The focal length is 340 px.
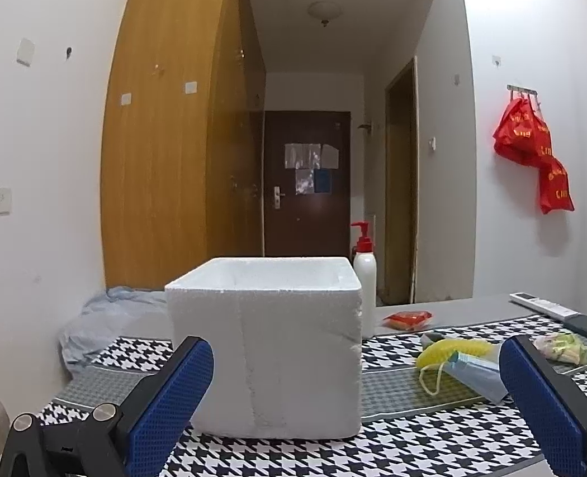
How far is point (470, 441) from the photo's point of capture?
266 millimetres

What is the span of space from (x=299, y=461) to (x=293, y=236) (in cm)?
388.6

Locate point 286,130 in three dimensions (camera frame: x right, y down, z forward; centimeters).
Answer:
(-11.2, -130.1, 403.7)

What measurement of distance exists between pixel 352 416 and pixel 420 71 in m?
2.371

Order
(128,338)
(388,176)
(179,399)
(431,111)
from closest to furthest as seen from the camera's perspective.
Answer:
(179,399), (128,338), (431,111), (388,176)

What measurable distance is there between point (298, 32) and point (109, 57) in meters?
2.020

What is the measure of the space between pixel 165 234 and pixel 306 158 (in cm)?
275.9

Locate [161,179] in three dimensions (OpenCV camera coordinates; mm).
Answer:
(-641, -276, 1559)

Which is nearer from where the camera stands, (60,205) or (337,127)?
(60,205)

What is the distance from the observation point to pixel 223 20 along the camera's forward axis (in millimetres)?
1574

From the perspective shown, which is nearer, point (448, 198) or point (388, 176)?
point (448, 198)

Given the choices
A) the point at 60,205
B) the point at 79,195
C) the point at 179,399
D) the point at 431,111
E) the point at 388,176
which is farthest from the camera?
the point at 388,176

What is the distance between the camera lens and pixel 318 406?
0.973 feet

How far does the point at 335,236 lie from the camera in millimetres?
4155

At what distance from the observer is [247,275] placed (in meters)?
0.455

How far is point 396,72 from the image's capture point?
2.653 m

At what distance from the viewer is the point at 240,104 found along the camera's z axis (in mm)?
2399

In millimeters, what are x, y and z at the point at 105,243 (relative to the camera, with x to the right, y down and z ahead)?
(-982, 27, 1594)

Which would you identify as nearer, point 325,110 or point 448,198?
point 448,198

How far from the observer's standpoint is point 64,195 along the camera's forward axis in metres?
1.247

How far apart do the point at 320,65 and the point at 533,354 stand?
4.207 m

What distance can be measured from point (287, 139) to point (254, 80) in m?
1.140

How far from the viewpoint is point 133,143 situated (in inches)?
60.68
